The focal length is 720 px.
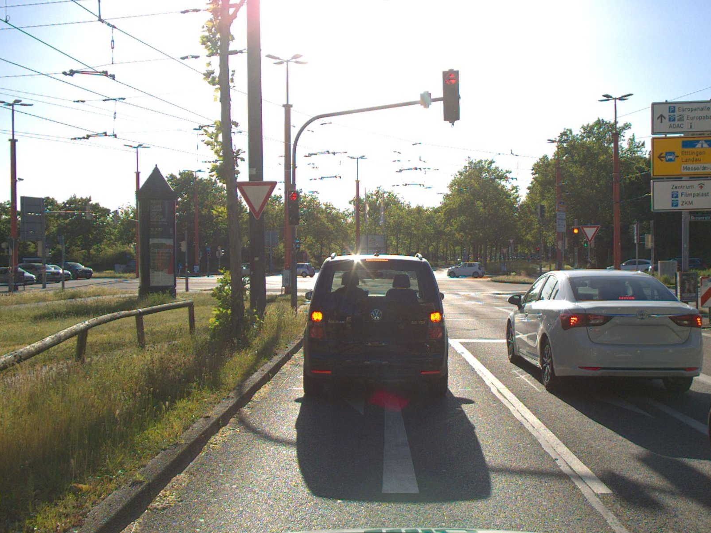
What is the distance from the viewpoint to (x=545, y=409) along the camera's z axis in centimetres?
762

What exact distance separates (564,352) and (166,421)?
466cm

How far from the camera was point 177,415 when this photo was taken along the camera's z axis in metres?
6.48

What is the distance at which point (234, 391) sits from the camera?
7989mm

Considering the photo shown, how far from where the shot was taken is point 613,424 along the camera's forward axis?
6.96 m

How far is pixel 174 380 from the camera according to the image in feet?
25.8

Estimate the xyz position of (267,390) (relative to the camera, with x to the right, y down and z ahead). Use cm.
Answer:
(-107, 144, 879)

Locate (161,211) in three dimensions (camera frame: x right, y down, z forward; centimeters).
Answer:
(-803, -217, 3011)

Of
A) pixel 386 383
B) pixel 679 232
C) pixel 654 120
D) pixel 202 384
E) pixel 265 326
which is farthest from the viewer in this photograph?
pixel 679 232

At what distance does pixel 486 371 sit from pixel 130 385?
5.01 metres

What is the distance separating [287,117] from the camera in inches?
1579

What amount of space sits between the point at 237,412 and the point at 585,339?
394 centimetres

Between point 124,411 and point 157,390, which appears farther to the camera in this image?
point 157,390

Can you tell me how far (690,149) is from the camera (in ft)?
71.9

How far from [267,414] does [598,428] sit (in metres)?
3.33

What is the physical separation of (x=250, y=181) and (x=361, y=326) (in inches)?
287

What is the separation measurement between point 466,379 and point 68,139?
57.1ft

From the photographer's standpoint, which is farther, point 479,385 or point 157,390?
point 479,385

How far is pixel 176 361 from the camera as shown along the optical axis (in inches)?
358

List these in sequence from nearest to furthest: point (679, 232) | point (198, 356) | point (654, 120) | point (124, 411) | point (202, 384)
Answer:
point (124, 411) → point (202, 384) → point (198, 356) → point (654, 120) → point (679, 232)

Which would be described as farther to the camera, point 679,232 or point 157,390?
point 679,232

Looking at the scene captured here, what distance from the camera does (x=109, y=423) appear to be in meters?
6.26

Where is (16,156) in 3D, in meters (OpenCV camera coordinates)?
(-23.73, -7.34, 51.20)
